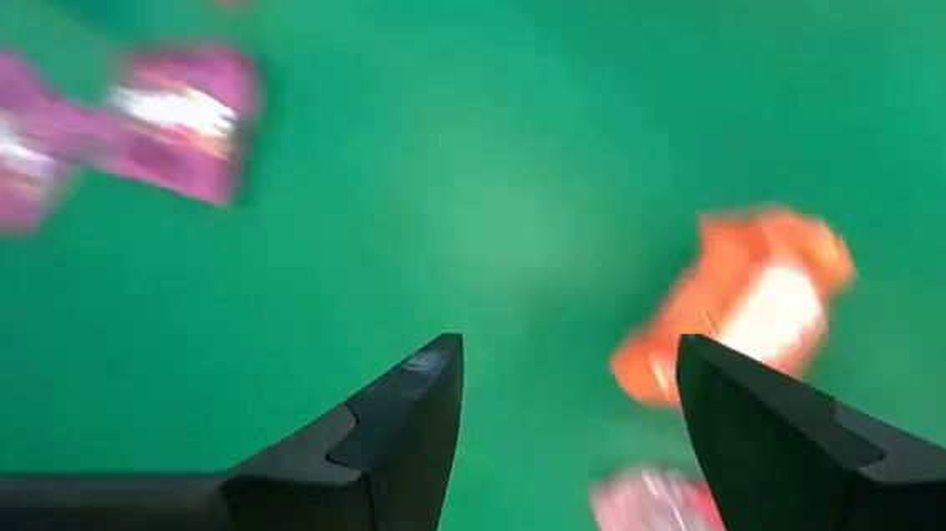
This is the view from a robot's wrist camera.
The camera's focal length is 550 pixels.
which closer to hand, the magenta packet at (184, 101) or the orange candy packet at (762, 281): The orange candy packet.
